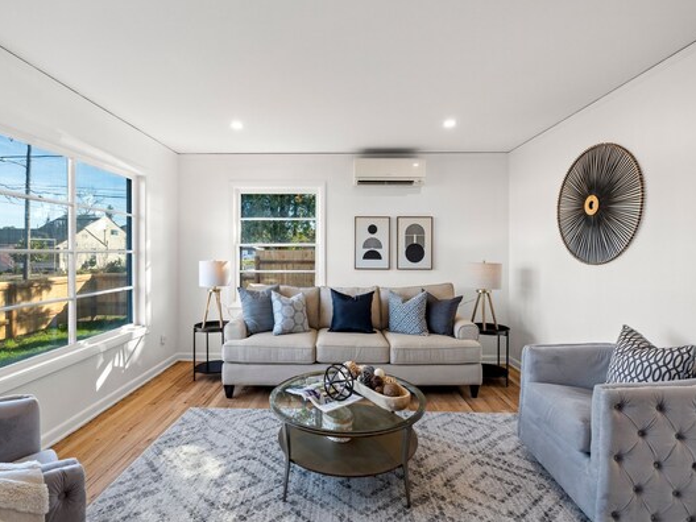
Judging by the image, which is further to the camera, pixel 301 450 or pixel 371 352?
pixel 371 352

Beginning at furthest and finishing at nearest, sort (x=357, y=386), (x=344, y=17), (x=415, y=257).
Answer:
(x=415, y=257) > (x=357, y=386) > (x=344, y=17)

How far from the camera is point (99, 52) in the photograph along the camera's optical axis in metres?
2.15

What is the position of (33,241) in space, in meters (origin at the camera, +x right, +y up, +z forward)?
(-2.24, 0.14, 2.49)

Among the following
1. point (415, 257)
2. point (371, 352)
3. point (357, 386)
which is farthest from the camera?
point (415, 257)

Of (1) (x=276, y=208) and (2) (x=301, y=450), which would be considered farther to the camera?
(1) (x=276, y=208)

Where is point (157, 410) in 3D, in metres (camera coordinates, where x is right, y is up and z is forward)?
(-1.62, -1.27, 3.03)

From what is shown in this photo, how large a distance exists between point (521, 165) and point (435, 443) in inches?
123

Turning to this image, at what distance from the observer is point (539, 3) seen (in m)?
1.80

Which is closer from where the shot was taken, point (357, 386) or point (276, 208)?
point (357, 386)

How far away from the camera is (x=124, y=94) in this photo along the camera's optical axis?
2726 millimetres

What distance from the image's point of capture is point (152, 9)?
1783mm

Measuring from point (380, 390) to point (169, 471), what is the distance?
54.0 inches

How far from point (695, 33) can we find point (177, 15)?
282 cm

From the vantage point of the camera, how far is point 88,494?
6.38 ft

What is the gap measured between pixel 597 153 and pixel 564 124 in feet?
1.92

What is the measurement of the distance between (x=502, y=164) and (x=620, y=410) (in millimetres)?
3364

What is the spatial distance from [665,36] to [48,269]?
4263mm

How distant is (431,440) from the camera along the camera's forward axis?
2.61 m

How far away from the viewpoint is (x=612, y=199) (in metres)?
2.80

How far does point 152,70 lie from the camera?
93.6 inches

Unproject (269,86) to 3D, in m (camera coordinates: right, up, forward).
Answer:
(-0.58, 1.28, 2.63)

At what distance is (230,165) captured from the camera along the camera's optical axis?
439cm
